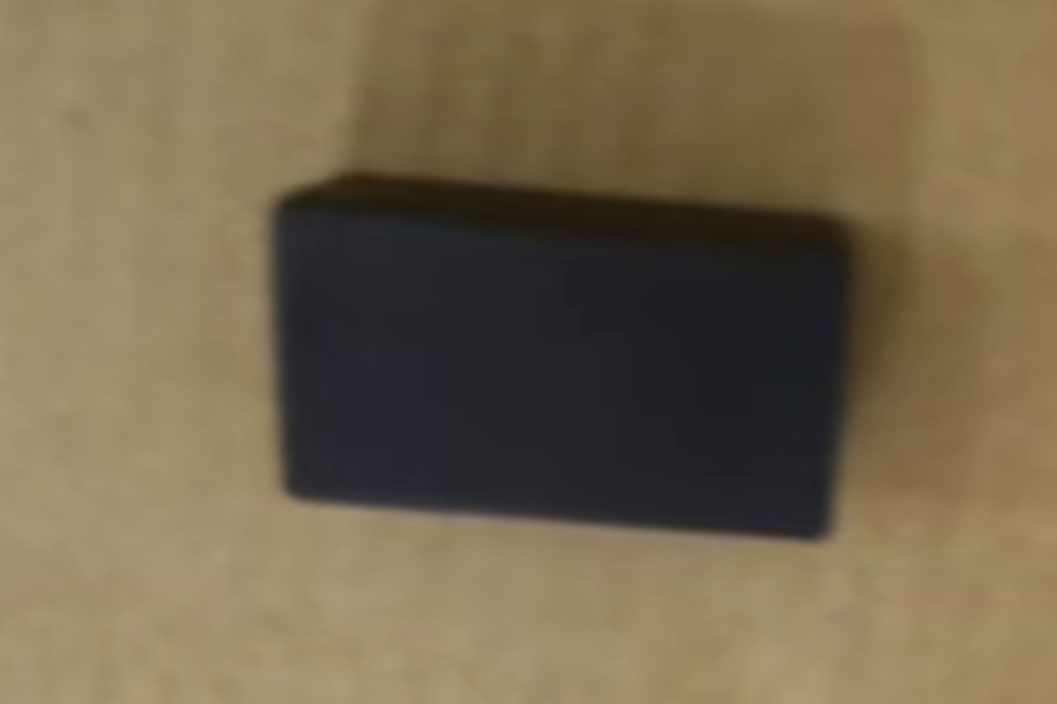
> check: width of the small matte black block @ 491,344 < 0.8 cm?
nope
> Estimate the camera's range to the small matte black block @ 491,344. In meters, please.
0.18
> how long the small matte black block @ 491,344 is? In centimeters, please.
3
